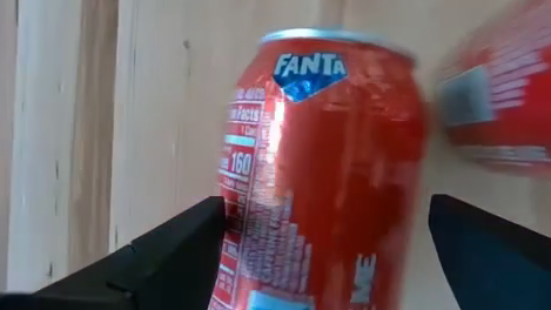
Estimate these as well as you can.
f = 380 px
Input: I'm trying to figure out if the spot at pixel (x=468, y=262) or the spot at pixel (x=156, y=108) is closer to the camera. Which? Answer in JSON.
Output: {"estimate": "spot at pixel (x=468, y=262)"}
Input: I'm trying to figure out if the spot at pixel (x=441, y=126) or the spot at pixel (x=376, y=211) is closer to the camera. Which? Answer in JSON.
Output: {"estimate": "spot at pixel (x=376, y=211)"}
Input: I'm trying to figure out if the spot at pixel (x=395, y=53) or the spot at pixel (x=370, y=12) is closer to the camera. Which? Answer in JSON.
Output: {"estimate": "spot at pixel (x=395, y=53)"}
